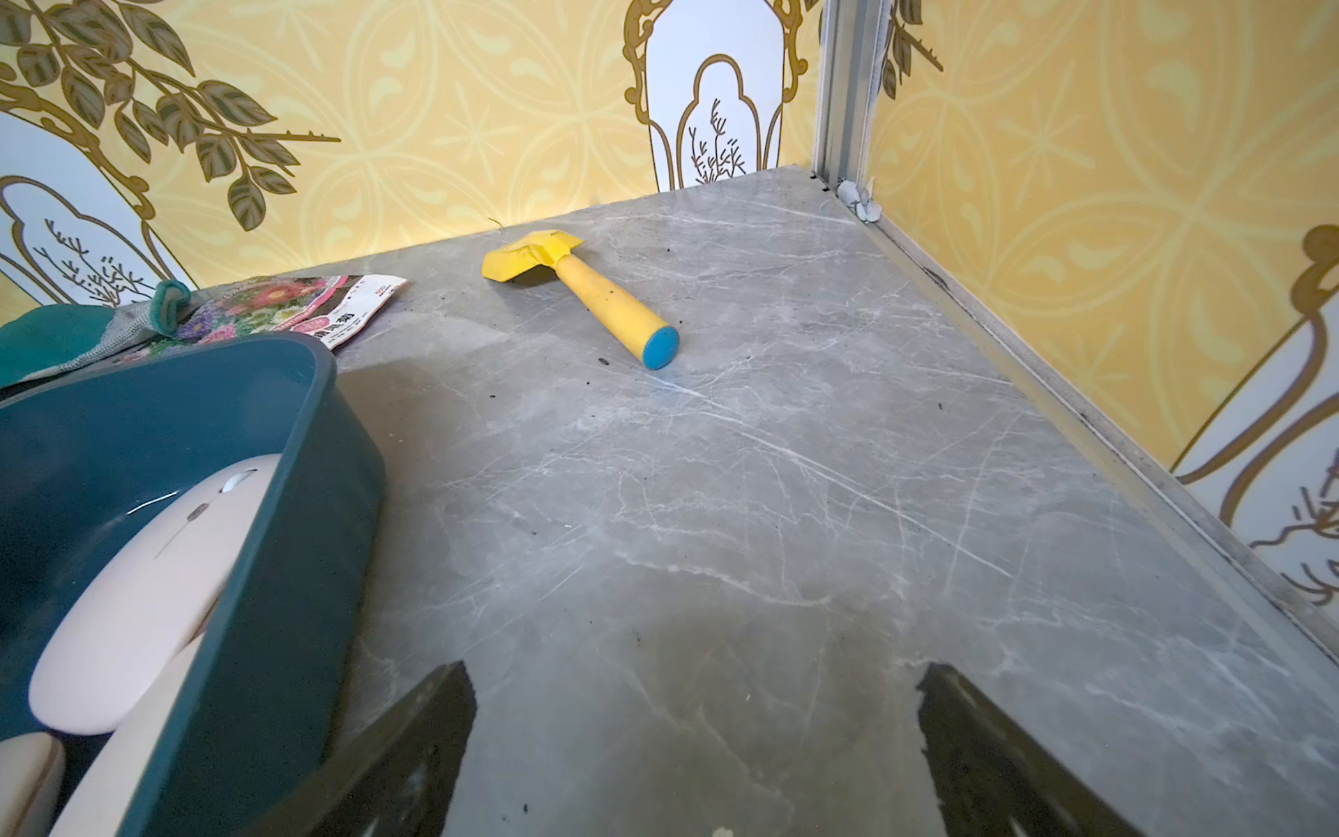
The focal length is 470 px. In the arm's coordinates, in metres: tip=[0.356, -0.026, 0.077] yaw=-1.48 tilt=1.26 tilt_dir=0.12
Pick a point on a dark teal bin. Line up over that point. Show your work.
Dark teal bin: at (220, 757)
Spot straight below the gripper: (703, 770)
Offset right in the picture ≈ -0.113 m
Offset up in the picture ≈ -0.006 m (measured parallel to the ground, though from here the point appears above the landing spot)
Picture right, in the arm's axes = (cos(yaw), sin(yaw)) = (cos(-1.48), sin(-1.48)) = (0.091, -0.996)
Picture up, in the arm's axes = (-sin(yaw), cos(yaw)) = (0.996, 0.091)
Move = offset right × picture right + offset up × picture up = -0.113 × (0.091, -0.996) + (-0.006) × (0.996, 0.091) = (-0.016, 0.112) m
New position = tip + move = (0.356, -0.026) + (-0.016, 0.112) = (0.340, 0.086) m
Distance to move = √((-0.016)² + 0.112²) = 0.113 m
Lined up to begin with (within 0.02 m)? 0.113 ≥ 0.02, so no
